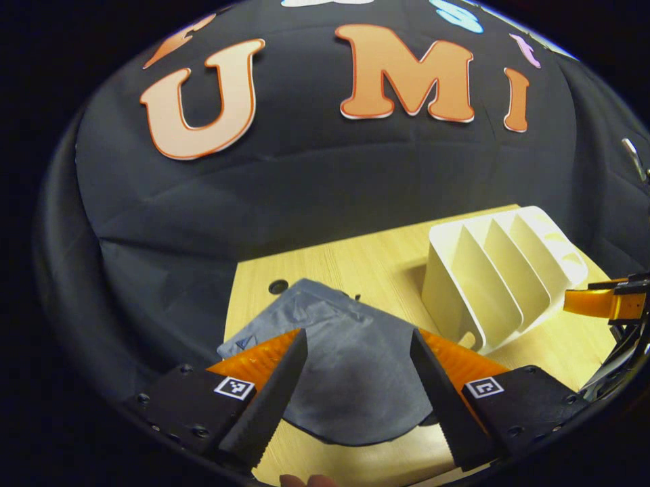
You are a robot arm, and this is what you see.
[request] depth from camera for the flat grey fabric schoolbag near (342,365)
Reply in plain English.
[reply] The flat grey fabric schoolbag near (342,365) is at a depth of 31.5 centimetres.
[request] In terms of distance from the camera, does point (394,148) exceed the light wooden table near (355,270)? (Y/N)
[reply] N.
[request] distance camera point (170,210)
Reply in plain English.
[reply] In camera coordinates, point (170,210) has a depth of 44.4 centimetres.
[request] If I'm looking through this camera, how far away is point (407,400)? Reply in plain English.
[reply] The z-distance from the camera to point (407,400) is 23.2 centimetres.
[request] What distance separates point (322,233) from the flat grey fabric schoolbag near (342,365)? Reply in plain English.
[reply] From point (322,233) to the flat grey fabric schoolbag near (342,365) it is 41.0 centimetres.
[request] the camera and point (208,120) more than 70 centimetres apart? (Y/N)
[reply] N.
